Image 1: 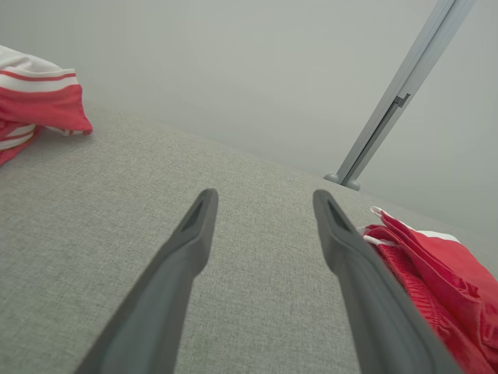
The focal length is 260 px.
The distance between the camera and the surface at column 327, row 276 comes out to 9.1 in.
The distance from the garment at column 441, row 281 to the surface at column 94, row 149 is 15.1 in.
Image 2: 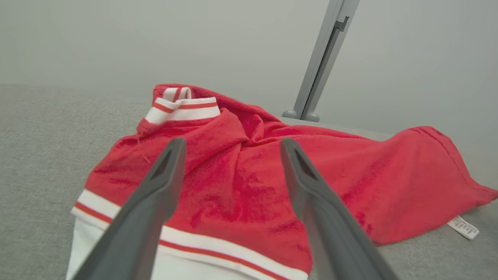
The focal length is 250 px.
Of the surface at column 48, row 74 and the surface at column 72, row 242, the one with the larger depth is the surface at column 48, row 74.
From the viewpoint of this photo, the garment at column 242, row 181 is 7.5 in away.
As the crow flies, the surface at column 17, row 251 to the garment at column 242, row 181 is 6.2 in.
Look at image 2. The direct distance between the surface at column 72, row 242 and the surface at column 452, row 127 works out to 37.3 in.
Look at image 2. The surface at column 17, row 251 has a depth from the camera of 6.1 in.
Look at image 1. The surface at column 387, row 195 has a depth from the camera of 27.9 in.
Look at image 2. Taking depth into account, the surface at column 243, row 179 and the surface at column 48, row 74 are 27.9 in apart.
